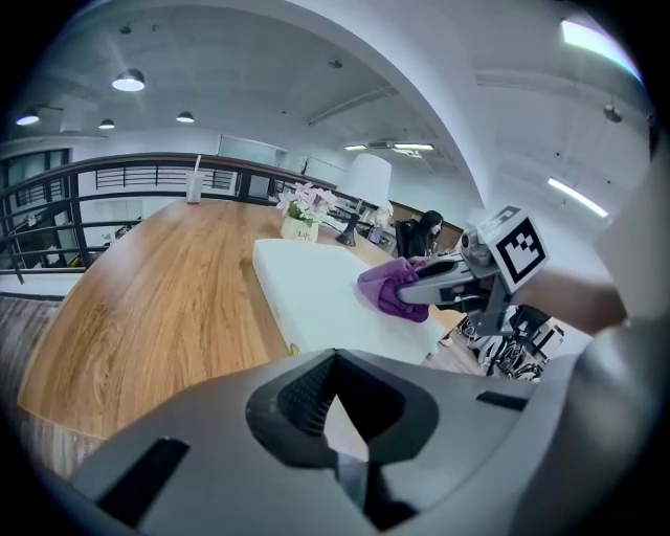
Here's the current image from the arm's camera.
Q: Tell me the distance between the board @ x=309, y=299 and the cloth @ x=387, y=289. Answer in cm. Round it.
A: 11 centimeters
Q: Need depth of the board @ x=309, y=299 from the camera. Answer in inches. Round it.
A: 8 inches
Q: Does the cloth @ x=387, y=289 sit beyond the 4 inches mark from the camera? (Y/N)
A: Y
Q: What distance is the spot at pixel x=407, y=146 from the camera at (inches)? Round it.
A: 125 inches
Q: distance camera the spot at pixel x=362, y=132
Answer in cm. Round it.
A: 390 centimeters
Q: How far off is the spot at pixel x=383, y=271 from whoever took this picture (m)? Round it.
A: 0.22 meters
